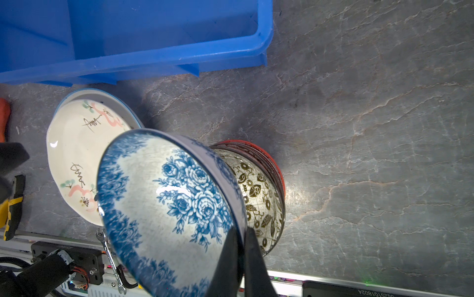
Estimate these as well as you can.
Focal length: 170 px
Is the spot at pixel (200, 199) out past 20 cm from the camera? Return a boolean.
False
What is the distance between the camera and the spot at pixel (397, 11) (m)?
~0.194 m
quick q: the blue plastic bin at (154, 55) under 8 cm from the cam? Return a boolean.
False
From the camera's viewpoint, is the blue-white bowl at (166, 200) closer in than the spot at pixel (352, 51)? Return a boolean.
True
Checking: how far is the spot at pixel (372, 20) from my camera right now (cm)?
~20.0 cm
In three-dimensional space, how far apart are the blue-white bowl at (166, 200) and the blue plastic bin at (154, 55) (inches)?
~5.1 in
